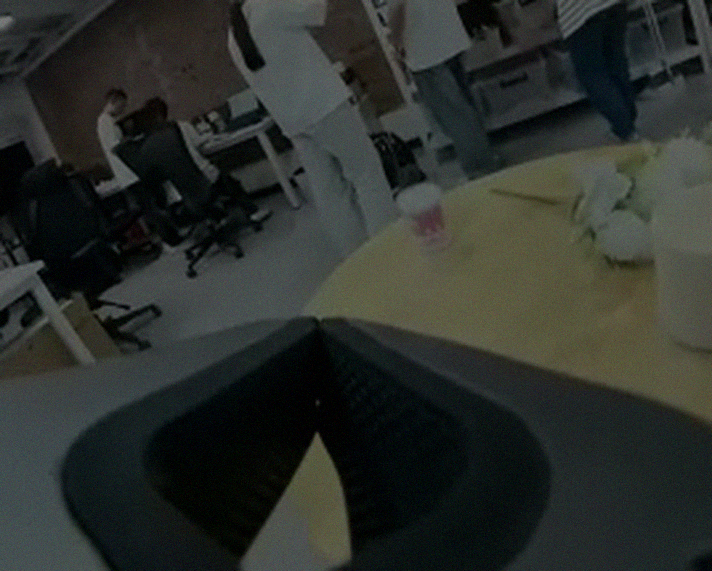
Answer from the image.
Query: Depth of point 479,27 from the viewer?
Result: around 2.08 m
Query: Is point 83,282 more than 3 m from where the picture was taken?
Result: no
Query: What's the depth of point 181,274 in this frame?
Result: around 2.88 m
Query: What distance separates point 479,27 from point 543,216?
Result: around 2.24 m
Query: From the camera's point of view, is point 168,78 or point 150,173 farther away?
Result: point 168,78
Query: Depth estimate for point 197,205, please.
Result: around 2.51 m
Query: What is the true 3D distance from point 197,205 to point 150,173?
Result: around 0.40 m
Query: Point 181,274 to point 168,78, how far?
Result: around 2.05 m
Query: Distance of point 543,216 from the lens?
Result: around 0.47 m
